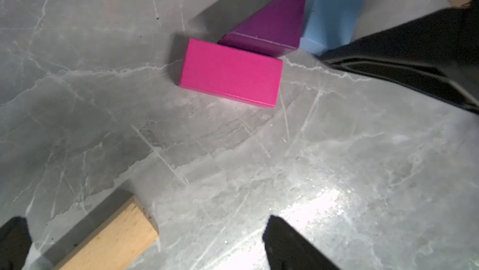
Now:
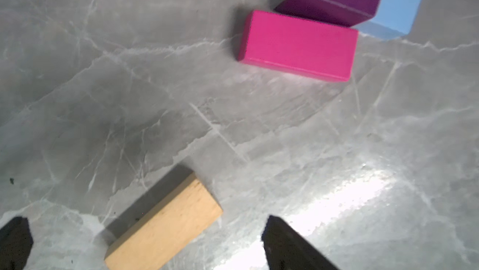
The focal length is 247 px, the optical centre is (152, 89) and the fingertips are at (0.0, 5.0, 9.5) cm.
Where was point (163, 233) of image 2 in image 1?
[98, 259]
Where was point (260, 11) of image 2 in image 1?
[195, 39]
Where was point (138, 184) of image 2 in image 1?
[78, 208]
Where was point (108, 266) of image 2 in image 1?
out of view
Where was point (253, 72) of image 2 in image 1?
[192, 96]
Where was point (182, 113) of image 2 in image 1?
[123, 135]
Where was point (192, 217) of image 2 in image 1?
[128, 241]
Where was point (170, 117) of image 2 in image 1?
[112, 139]
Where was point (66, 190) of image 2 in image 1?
[2, 215]
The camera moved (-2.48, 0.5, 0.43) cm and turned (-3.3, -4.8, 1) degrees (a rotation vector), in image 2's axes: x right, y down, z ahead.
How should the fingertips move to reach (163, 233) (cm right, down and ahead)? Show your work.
Match in image 1: (98, 259)
Lens distortion: small
Corrected for the turn = (98, 259) rotated by (3.3, 4.8, -1) degrees = (124, 237)
Parallax in x = 124 - 163 = -39 px
Pixels from centre = 124 - 152 = -28 px
Depth = (focal length × move right - pixels from centre × move ahead) / parallax = (247 × (-2.48) - (-28) × 0.43) / (-39) = (-612.56 - (-12.04)) / (-39) = -600.52 / (-39) = 15.4 cm
Right of the camera ≈ 0.7 cm
Down from the camera ≈ 8.4 cm
From the fingertips = (right, down, depth) - fingertips = (0.7, 8.4, 15.4) - (0.0, 5.0, 9.5) = (0.7, 3.4, 5.9) cm
Between the fingers? no
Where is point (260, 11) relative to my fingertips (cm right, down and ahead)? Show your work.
Match in image 1: (195, 39)
Lens distortion: small
Corrected for the turn = (195, 39) rotated by (3.3, 4.8, -1) degrees = (216, 22)
Parallax in x = 216 - 260 = -44 px
Pixels from centre = 216 - 152 = 64 px
Depth = (focal length × move right - pixels from centre × move ahead) / parallax = (247 × (-2.48) - 64 × 0.43) / (-44) = (-612.56 - 27.52) / (-44) = -640.08 / (-44) = 14.5 cm
Right of the camera ≈ 6.4 cm
Down from the camera ≈ -4.3 cm
From the fingertips = (right, down, depth) - fingertips = (6.4, -4.3, 14.5) - (0.0, 5.0, 9.5) = (6.4, -9.3, 5.0) cm
Between the fingers? no
